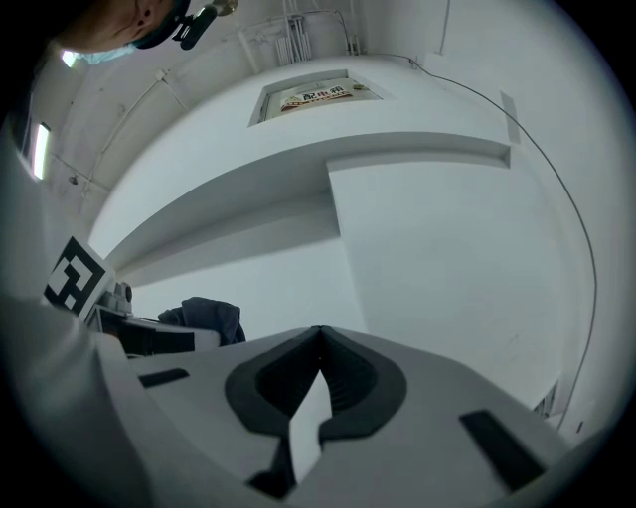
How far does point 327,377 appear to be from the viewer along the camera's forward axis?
9.4 cm

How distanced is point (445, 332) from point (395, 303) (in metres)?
0.11

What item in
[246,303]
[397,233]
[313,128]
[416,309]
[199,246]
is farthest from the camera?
[199,246]

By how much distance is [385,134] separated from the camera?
26.2 centimetres

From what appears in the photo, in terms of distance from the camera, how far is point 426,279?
8.59 inches

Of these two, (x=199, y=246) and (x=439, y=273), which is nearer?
(x=439, y=273)

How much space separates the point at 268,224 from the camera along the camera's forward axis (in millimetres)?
408

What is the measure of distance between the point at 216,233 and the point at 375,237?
46.6cm

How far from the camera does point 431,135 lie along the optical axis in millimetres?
256

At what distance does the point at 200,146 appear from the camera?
380 mm

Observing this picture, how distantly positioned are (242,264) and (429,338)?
0.45 m

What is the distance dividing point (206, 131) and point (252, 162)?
0.46m

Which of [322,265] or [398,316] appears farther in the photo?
[322,265]

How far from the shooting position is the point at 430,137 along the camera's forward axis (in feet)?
0.86

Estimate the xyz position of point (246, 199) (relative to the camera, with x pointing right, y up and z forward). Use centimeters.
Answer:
(-21.0, 14.9, 38.9)

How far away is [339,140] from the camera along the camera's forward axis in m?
0.27

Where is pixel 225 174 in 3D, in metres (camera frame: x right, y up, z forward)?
(-0.222, 0.182, 0.292)

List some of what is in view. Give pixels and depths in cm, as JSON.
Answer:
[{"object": "cloth", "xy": [210, 318], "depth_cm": 14.2}]
